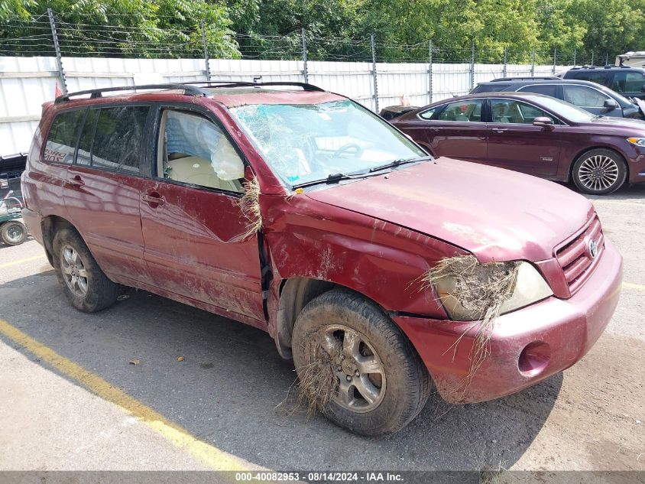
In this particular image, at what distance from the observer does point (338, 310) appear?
2.91m

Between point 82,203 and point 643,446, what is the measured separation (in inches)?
166

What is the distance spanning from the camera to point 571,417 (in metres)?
3.16

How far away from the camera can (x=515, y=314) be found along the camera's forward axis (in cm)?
260

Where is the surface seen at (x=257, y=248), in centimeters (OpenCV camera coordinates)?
(-38, 4, 328)

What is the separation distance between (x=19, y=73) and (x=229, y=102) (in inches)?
311

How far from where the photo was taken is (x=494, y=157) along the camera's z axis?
901 centimetres

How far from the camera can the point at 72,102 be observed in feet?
16.0

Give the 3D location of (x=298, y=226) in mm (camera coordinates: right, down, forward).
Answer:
(-133, -84, 3057)

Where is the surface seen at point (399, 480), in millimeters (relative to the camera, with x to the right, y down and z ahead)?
(381, 1182, 2748)

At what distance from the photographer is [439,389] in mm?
2681

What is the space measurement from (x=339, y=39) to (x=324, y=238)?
23.3 meters

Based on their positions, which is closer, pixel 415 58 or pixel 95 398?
pixel 95 398

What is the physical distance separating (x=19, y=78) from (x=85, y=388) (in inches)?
317

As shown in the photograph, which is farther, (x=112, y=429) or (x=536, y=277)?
(x=112, y=429)

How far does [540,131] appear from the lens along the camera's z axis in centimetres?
858

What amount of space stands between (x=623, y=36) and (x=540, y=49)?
42.9 ft

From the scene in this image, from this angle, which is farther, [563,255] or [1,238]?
[1,238]

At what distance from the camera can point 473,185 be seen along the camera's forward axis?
11.4 feet

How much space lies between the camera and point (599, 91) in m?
10.9

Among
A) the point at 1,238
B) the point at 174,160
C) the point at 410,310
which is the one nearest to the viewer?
the point at 410,310

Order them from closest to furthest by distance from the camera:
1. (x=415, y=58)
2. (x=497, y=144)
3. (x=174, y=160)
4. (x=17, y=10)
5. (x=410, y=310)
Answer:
1. (x=410, y=310)
2. (x=174, y=160)
3. (x=497, y=144)
4. (x=17, y=10)
5. (x=415, y=58)

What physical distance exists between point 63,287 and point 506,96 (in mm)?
7146
